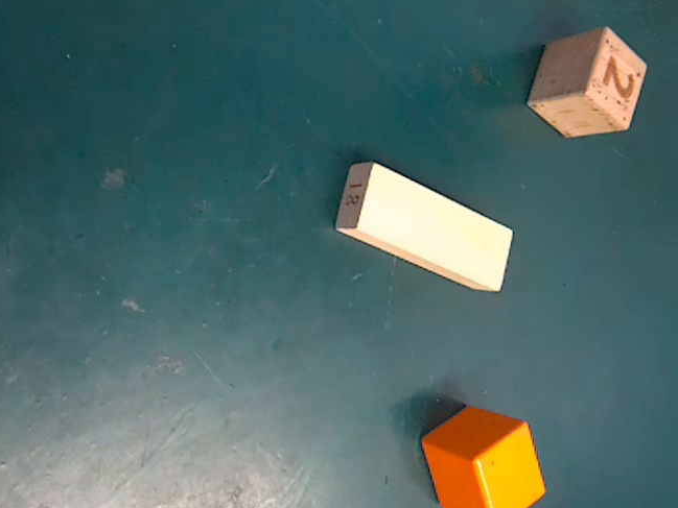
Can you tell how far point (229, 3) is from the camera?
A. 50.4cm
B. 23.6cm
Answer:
B
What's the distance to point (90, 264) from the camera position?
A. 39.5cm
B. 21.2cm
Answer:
B
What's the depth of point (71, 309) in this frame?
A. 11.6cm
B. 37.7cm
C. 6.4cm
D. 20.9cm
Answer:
D
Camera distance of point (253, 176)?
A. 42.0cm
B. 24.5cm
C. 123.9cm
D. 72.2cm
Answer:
B
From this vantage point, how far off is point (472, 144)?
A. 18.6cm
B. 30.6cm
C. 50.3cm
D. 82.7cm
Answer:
B
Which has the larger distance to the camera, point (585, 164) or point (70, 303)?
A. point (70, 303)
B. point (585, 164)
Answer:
B
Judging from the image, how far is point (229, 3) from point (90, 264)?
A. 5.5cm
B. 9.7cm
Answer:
B
